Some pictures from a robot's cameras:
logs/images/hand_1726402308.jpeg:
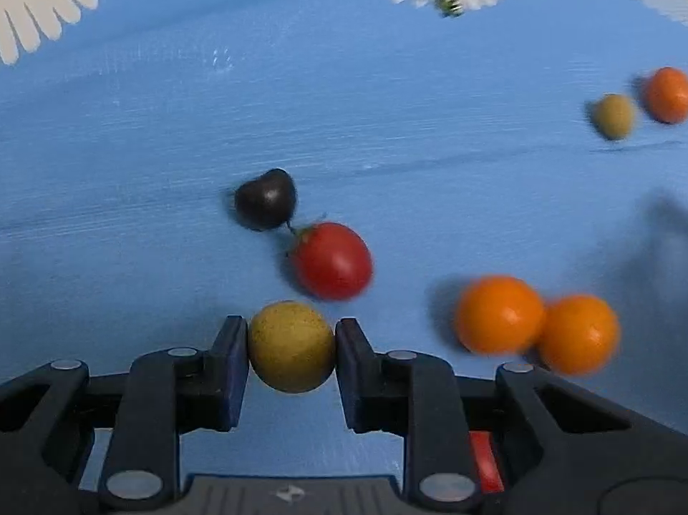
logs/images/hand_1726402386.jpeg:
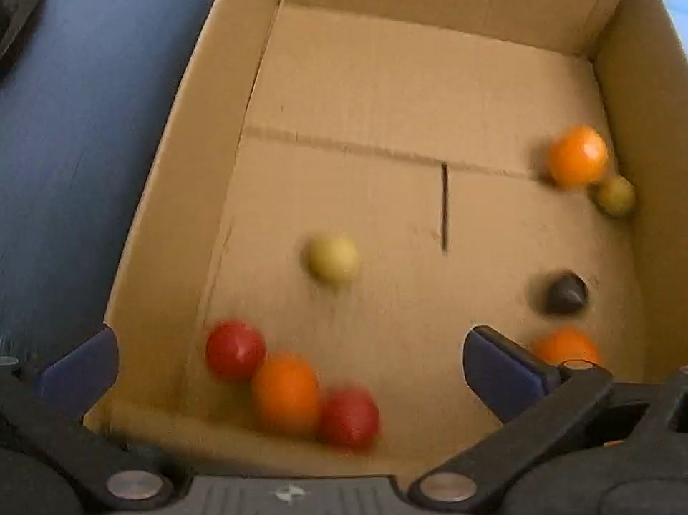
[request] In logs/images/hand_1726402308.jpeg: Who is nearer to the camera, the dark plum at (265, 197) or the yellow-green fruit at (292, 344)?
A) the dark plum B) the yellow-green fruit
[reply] B
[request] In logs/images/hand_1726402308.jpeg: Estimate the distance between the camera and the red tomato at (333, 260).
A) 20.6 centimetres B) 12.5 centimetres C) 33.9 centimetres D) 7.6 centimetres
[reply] A
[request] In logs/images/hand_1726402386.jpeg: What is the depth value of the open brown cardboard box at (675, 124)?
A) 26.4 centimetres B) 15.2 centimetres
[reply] A
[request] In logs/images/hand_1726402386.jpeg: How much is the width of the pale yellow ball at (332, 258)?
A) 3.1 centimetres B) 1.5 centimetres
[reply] A
